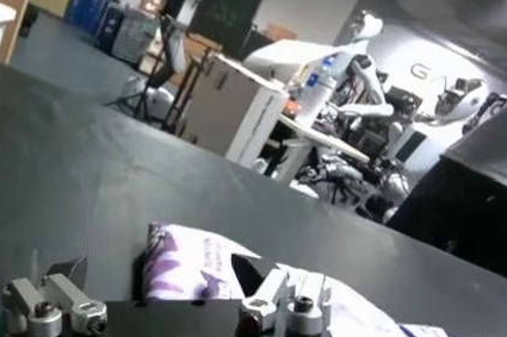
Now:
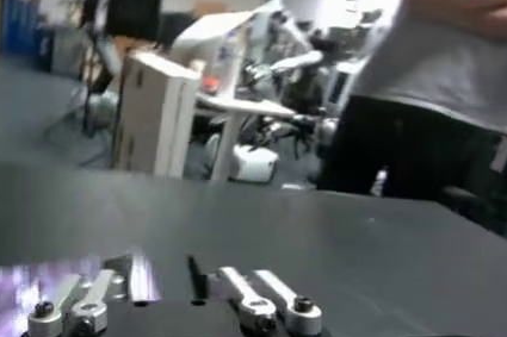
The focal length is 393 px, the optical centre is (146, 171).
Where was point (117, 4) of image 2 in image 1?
[210, 4]
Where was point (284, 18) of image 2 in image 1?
[368, 63]
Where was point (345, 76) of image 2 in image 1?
[421, 138]
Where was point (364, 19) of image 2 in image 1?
[456, 86]
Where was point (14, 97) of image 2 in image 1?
[72, 66]
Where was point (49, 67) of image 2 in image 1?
[110, 47]
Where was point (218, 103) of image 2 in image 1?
[298, 126]
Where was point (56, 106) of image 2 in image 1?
[111, 87]
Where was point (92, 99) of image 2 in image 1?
[149, 90]
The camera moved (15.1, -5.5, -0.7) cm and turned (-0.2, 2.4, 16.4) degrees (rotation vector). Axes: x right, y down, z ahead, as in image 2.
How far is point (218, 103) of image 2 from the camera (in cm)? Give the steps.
Same point in image 1: (298, 126)
Lens distortion: small
With the camera's turn undone = (298, 126) rotated by (0.2, -2.4, -16.4) degrees = (261, 87)
Parallax in x = 261 - 218 = 43 px
Pixels from centre = 261 - 146 = 115 px
Depth = (focal length * move right - pixels from centre * move ahead) / parallax = (393 * 15.1 - 115 * (-0.7)) / 43 = (5934.3 - (-80.5)) / 43 = 6014.8 / 43 = 139.9 cm
